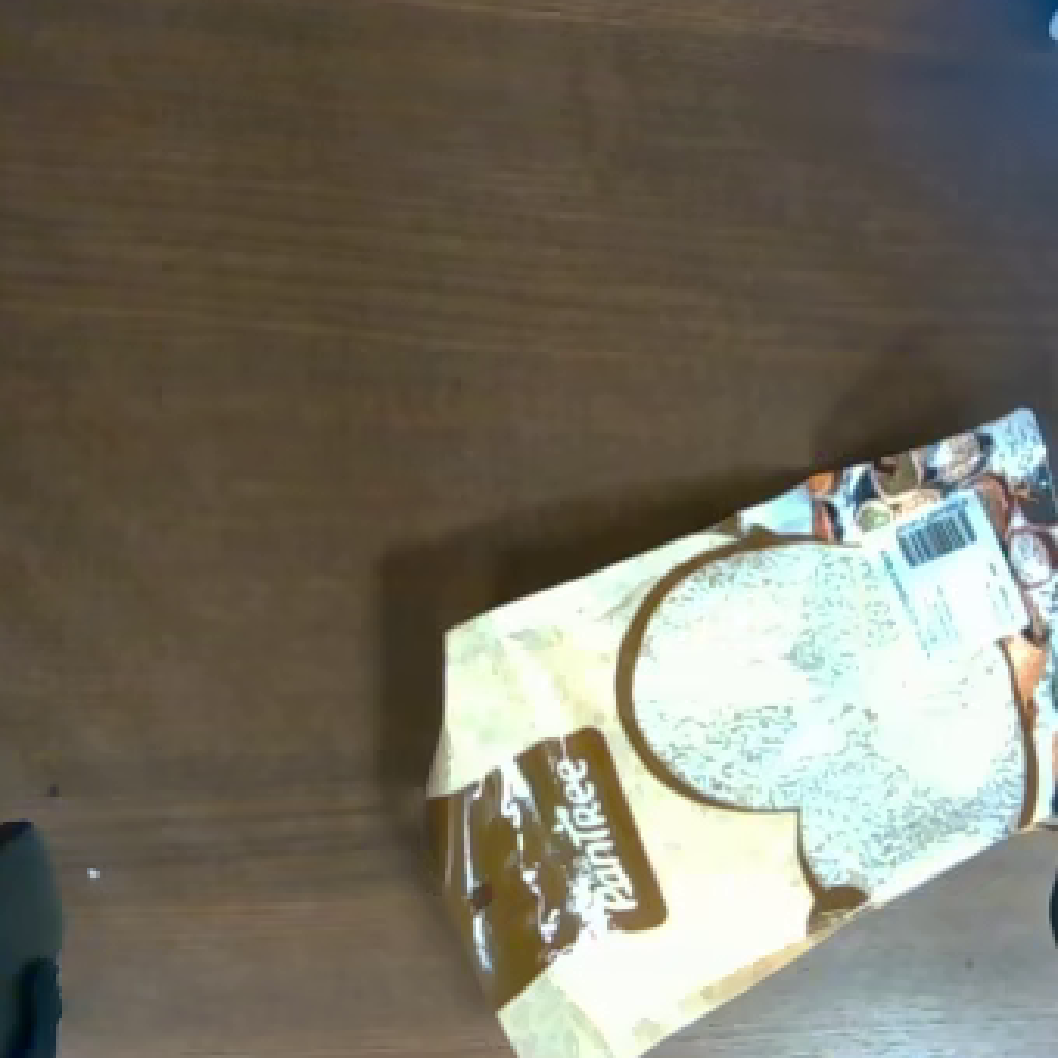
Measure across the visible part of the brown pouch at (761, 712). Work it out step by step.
True size ≈ 13.3 cm
Edges: (688, 536), (846, 915)
Size in pixels = √((846 - 688)² + (915 - 536)²) = 411 px
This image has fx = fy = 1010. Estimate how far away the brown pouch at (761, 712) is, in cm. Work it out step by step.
Distance from the camera = focal length · true size / size in pixels = 1010 · 13.3 / 411 = 32.7 cm
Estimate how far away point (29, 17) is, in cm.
29.5
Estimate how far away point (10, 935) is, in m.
0.087
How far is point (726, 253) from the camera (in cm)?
33.3
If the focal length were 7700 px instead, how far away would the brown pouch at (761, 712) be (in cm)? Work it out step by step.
Distance from the camera = focal length · true size / size in pixels = 7700 · 13.3 / 411 = 249.2 cm
